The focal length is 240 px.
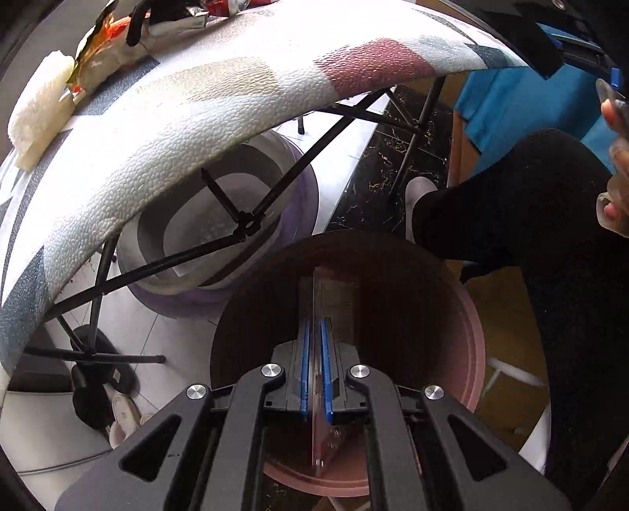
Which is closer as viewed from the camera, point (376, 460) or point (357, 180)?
point (376, 460)

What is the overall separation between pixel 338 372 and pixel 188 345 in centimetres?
57.7

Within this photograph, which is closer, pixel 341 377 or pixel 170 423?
pixel 170 423

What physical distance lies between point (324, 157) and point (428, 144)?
41.4cm

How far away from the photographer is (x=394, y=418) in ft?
0.188

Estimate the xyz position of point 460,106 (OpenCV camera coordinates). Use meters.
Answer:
(0.625, -0.660, 0.728)

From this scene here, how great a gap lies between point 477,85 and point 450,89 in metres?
0.162

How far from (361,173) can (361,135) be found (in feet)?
0.575

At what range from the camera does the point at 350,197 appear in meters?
0.649

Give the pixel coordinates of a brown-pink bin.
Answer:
[467, 314]

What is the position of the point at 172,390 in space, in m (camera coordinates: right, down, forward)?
(-0.374, 0.344, 0.497)

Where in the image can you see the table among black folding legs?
[243, 224]

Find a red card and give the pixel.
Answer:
(334, 299)

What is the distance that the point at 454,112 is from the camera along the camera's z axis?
0.795 m

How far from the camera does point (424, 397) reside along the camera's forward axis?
66mm

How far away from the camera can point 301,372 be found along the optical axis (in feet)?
0.287

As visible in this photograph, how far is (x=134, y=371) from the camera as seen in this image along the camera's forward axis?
20.38 inches

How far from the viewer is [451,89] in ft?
2.350

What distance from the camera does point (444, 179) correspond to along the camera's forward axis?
70.2cm
